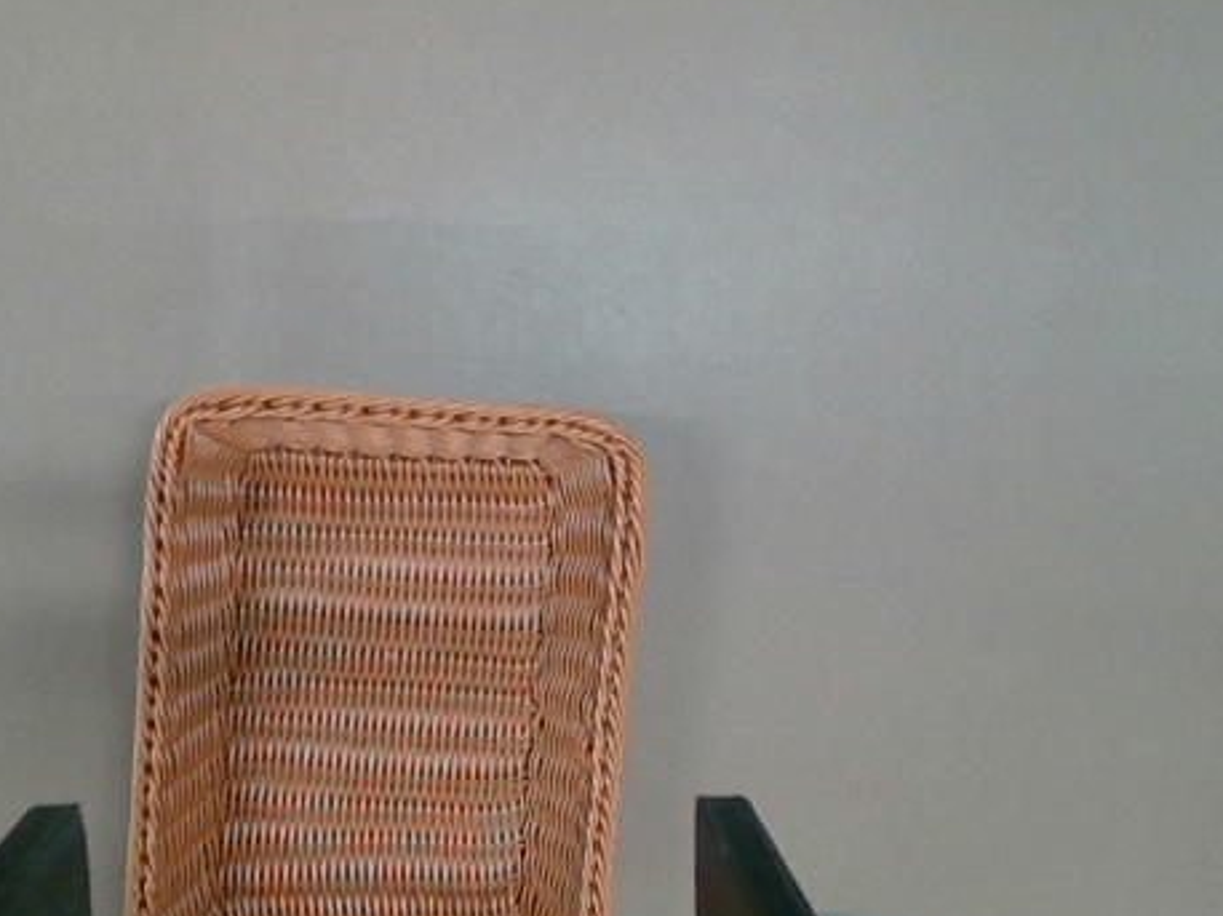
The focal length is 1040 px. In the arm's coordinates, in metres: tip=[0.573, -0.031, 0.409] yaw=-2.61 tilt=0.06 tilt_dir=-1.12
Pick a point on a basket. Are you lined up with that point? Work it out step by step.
Basket: at (391, 583)
Where the gripper would land: (430, 508)
Offset right in the picture: about -0.022 m
Offset up in the picture: about -0.042 m
Picture right, in the arm's axes = (cos(yaw), sin(yaw)) = (cos(-2.61), sin(-2.61)) = (-0.862, -0.507)
Picture up, in the arm's axes = (-sin(yaw), cos(yaw)) = (0.507, -0.862)
Move = offset right * picture right + offset up * picture up = -0.022 * (-0.862, -0.507) + (-0.042) * (0.507, -0.862) = (-0.002, 0.047) m
Target = tip + move = (0.573, -0.031) + (-0.002, 0.047) = (0.571, 0.016) m
Distance to move = sqrt((-0.002)^2 + 0.047^2) = 0.047 m
Lined up (within 0.02 m)? 0.047 >= 0.02, so no
